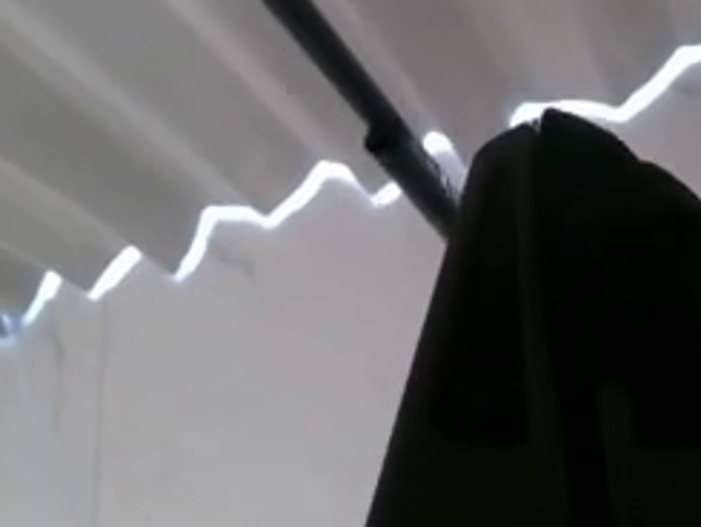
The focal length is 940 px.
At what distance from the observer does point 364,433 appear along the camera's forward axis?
136.5 centimetres

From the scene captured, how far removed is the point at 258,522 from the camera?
1386 mm

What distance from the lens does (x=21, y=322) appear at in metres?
1.750

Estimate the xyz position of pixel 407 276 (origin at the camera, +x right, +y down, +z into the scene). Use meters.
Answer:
(0.093, 0.019, 1.442)

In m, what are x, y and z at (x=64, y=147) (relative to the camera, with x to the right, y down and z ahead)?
(-0.432, -0.180, 1.485)

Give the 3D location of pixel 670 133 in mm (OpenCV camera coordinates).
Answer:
(480, -192, 1338)

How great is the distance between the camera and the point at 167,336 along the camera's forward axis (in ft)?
5.231

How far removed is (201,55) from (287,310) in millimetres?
416

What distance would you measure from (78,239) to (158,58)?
1.351 ft

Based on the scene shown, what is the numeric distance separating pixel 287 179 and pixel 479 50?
39.6 centimetres

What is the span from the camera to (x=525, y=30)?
1433 millimetres

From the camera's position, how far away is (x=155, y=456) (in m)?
1.510

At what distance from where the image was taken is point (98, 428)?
158.1 centimetres

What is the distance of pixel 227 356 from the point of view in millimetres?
1526

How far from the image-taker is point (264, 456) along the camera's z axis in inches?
56.09

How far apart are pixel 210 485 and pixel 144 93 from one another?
0.593 m

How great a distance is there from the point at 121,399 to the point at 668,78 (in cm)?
100.8

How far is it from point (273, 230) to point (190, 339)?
22.0cm
